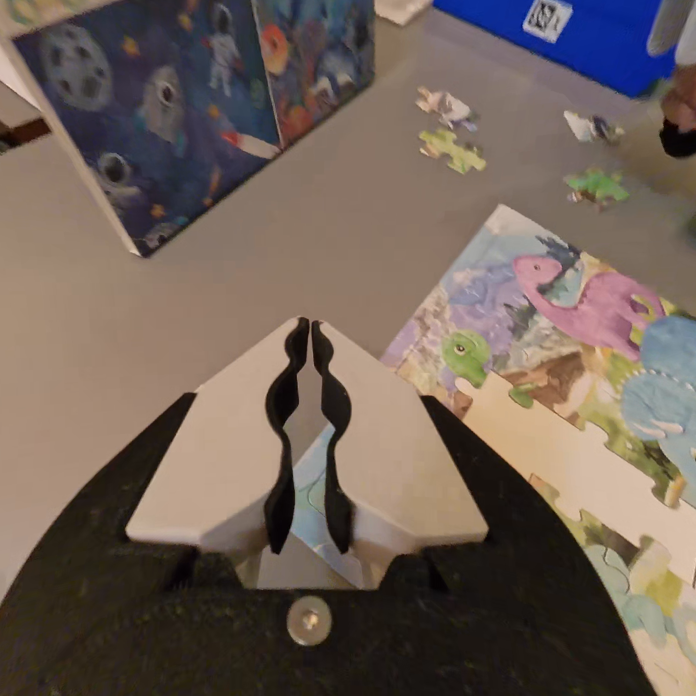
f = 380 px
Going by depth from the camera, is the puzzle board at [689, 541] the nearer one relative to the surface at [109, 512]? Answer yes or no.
no
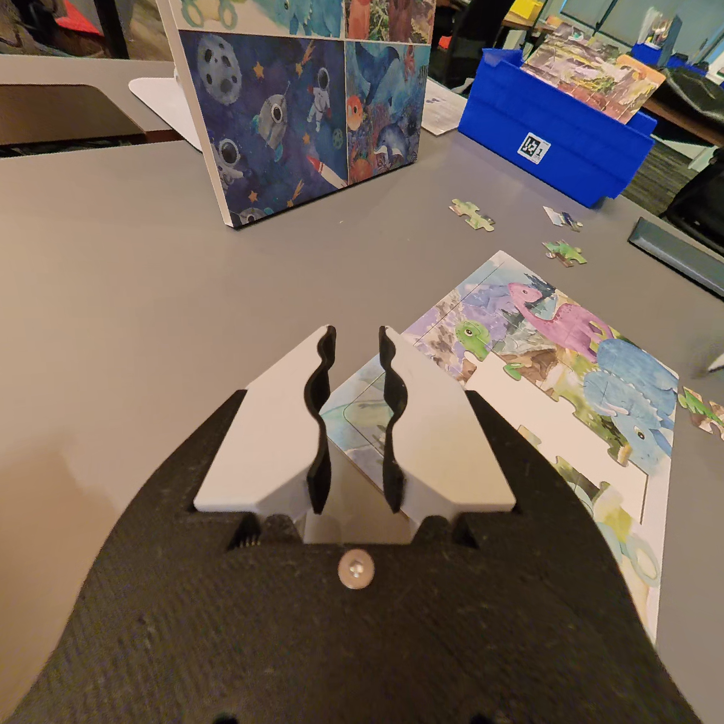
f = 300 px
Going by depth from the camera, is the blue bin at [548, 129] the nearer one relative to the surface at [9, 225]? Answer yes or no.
no
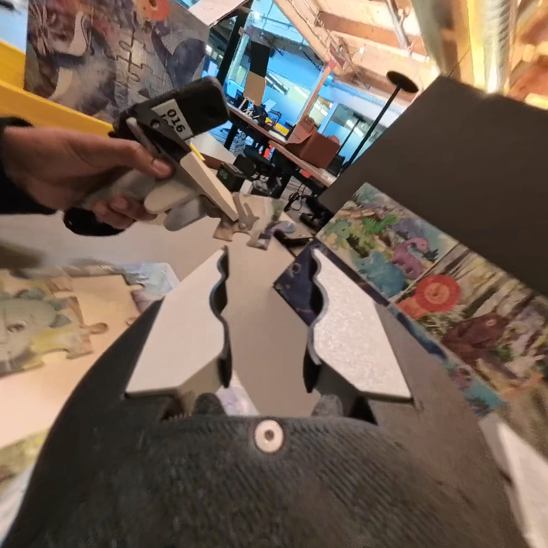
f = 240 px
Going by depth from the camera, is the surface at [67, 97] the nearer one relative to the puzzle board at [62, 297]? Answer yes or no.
no
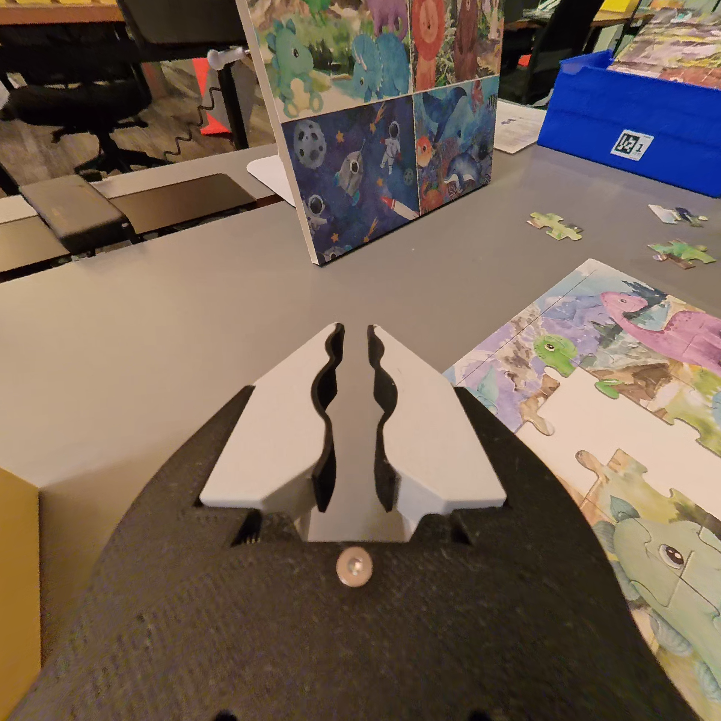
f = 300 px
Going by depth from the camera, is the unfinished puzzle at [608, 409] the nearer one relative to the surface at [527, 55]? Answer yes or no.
yes
